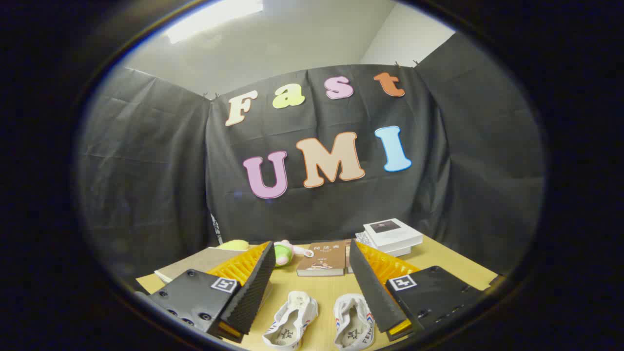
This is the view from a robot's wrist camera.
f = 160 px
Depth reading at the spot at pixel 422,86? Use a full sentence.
Seen from the camera, the spot at pixel 422,86 lies at a depth of 31.9 in.

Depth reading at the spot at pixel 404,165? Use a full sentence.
Seen from the camera, the spot at pixel 404,165 lies at a depth of 33.7 in.

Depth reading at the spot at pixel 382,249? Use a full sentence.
Seen from the camera, the spot at pixel 382,249 lies at a depth of 17.2 in.

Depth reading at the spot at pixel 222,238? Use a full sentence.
Seen from the camera, the spot at pixel 222,238 lies at a depth of 39.8 in.

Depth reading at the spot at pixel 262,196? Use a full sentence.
Seen from the camera, the spot at pixel 262,196 lies at a depth of 38.8 in.

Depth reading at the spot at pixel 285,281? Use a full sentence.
Seen from the camera, the spot at pixel 285,281 lies at a depth of 17.3 in.

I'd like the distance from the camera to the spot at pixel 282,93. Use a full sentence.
The camera's distance to the spot at pixel 282,93 comes out to 39.6 in.

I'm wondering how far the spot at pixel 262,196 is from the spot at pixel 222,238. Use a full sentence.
The 3D distance between the spot at pixel 222,238 and the spot at pixel 262,196 comes to 21.4 in.

